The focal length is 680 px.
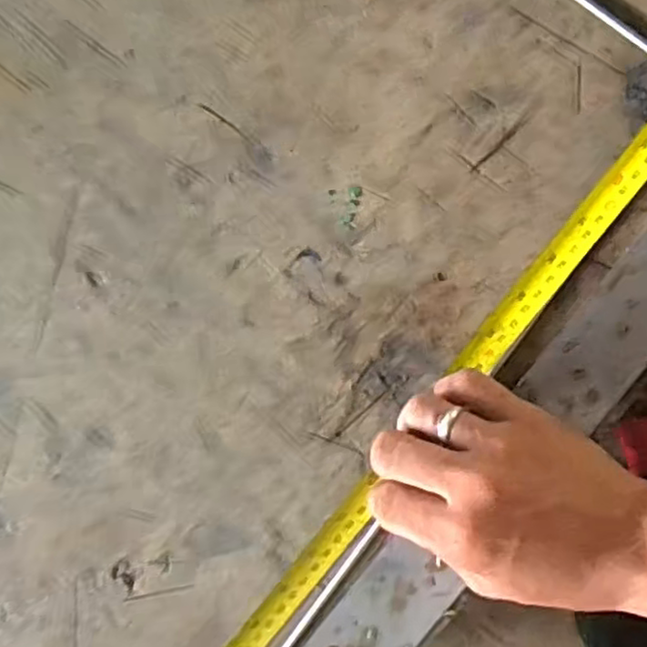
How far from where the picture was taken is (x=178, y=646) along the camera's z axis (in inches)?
16.18

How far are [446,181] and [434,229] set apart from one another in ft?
0.087

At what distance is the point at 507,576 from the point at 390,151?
21.2 cm

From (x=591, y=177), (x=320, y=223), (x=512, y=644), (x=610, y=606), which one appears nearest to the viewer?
(x=610, y=606)

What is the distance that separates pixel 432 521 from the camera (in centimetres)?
30.5

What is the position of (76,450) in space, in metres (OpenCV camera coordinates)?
(-0.132, 0.067, 0.418)

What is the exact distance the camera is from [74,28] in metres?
0.392

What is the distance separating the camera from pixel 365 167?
360mm

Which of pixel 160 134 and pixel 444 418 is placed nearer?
pixel 444 418

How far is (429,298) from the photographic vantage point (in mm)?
360

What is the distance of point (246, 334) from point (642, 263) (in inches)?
8.47

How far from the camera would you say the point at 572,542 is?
28.7 centimetres

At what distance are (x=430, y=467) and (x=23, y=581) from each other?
256mm

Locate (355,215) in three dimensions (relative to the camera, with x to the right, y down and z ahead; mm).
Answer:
(19, -59, 363)

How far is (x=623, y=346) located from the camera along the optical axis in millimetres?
339

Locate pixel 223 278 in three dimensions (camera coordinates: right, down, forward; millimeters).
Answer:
(-51, -26, 384)

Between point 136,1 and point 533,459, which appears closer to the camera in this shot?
point 533,459

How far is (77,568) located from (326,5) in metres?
0.337

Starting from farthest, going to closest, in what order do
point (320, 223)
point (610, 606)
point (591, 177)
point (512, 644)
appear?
1. point (512, 644)
2. point (320, 223)
3. point (591, 177)
4. point (610, 606)

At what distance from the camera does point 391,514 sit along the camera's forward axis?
1.056 feet

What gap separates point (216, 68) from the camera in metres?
0.373

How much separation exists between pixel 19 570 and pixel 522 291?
0.319m

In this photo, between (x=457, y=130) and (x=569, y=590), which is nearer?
(x=569, y=590)
